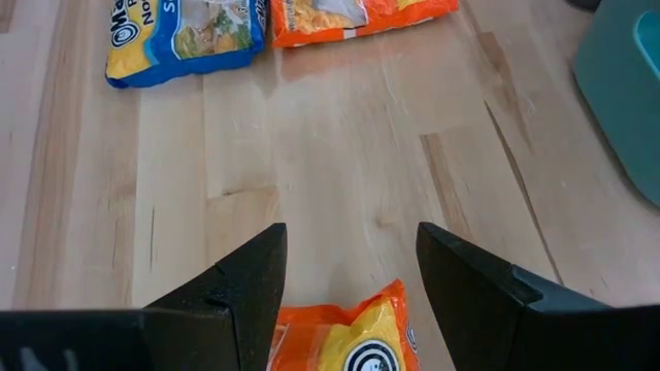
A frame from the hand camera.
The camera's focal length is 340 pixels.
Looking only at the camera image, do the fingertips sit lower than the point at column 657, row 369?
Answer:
no
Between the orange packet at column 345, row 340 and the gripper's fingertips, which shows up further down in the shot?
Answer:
the orange packet at column 345, row 340
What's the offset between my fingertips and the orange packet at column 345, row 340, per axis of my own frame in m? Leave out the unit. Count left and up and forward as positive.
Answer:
+0.004, -0.051, +0.011
